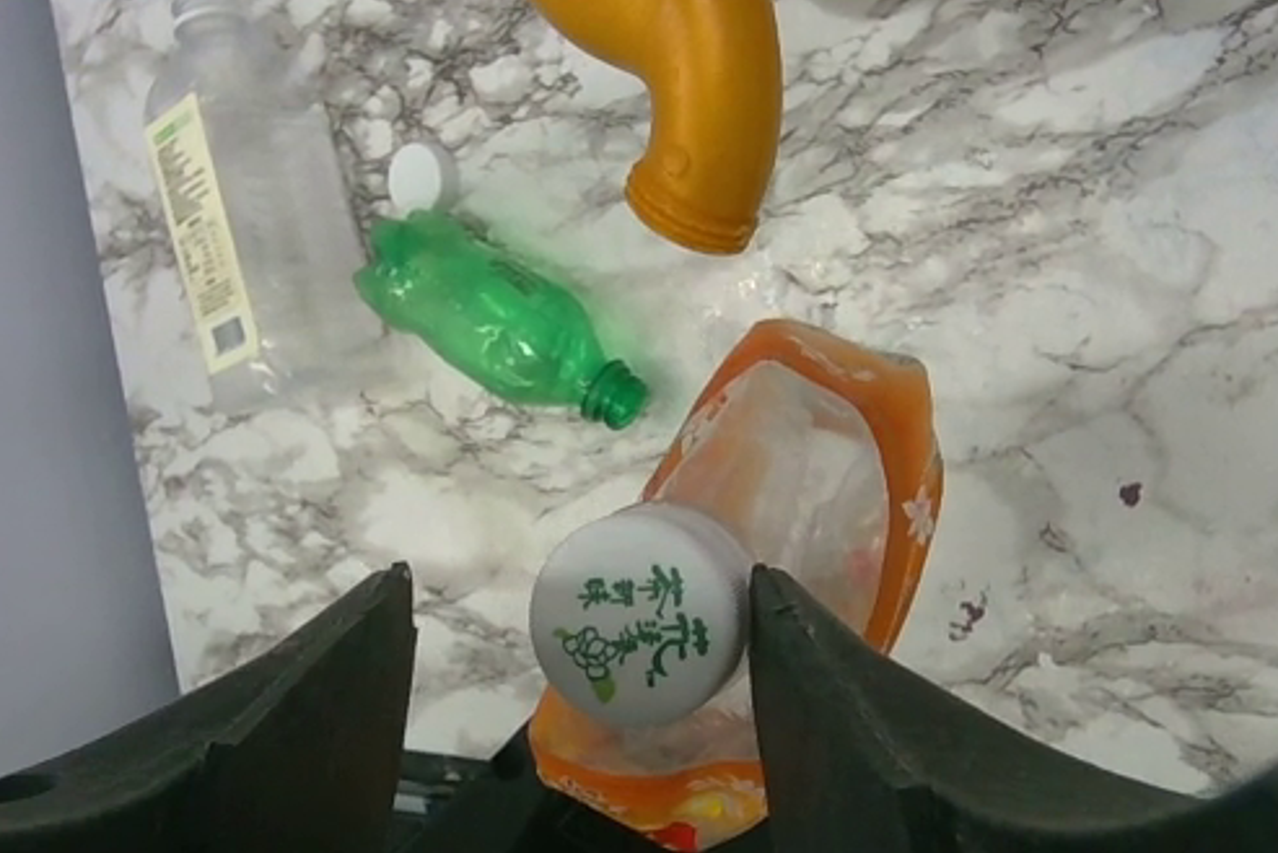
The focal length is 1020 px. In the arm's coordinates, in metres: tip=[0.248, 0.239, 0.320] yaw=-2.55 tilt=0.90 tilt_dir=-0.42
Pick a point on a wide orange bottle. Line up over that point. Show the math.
Wide orange bottle: pixel (802, 465)
Where the gripper would land: (1046, 417)
Error right in the picture ≈ 0.012 m, after correcting for the viewing angle (in raw pixels, the point is left of the landing spot)
Error up in the picture ≈ 0.014 m, after correcting for the viewing angle (in raw pixels, the point is below the landing spot)
Picture right, in the arm's axes = (cos(yaw), sin(yaw)) = (cos(-2.55), sin(-2.55)) = (-0.830, -0.558)
Picture up, in the arm's axes = (-sin(yaw), cos(yaw)) = (0.558, -0.830)
Move = error right · picture right + error up · picture up = 0.012 · (-0.830, -0.558) + 0.014 · (0.558, -0.830) = (-0.002, -0.018) m
Goal = tip + move = (0.248, 0.239) + (-0.002, -0.018) = (0.246, 0.221) m
Length of the move = √((-0.002)² + (-0.018)²) = 0.018 m
Lined up before the move (within 0.02 m)? 0.018 < 0.02, so yes
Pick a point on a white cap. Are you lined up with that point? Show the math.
White cap: pixel (641, 600)
Where the gripper would land: (1046, 417)
Error right in the picture ≈ 0.015 m, after correcting for the viewing angle (in raw pixels, the point is left of the landing spot)
Error up in the picture ≈ 0.003 m
Picture right, in the arm's axes = (cos(yaw), sin(yaw)) = (cos(-2.55), sin(-2.55)) = (-0.830, -0.558)
Picture up, in the arm's axes = (-sin(yaw), cos(yaw)) = (0.558, -0.830)
Move = error right · picture right + error up · picture up = 0.015 · (-0.830, -0.558) + 0.003 · (0.558, -0.830) = (-0.011, -0.011) m
Goal = tip + move = (0.248, 0.239) + (-0.011, -0.011) = (0.237, 0.228) m
Length of the move = √((-0.011)² + (-0.011)²) = 0.016 m
Lined up (within 0.02 m)? 0.016 < 0.02, so yes
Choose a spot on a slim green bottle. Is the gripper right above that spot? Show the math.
Slim green bottle: pixel (509, 327)
Where the gripper would land: (1046, 417)
Error right in the picture ≈ -0.222 m
Error up in the picture ≈ 0.039 m
Picture right, in the arm's axes = (cos(yaw), sin(yaw)) = (cos(-2.55), sin(-2.55)) = (-0.830, -0.558)
Picture up, in the arm's axes = (-sin(yaw), cos(yaw)) = (0.558, -0.830)
Move = error right · picture right + error up · picture up = -0.222 · (-0.830, -0.558) + 0.039 · (0.558, -0.830) = (0.206, 0.092) m
Goal = tip + move = (0.248, 0.239) + (0.206, 0.092) = (0.454, 0.331) m
Length of the move = √(0.206² + 0.092²) = 0.226 m
Lined up (within 0.02 m)? 0.226 ≥ 0.02, so no
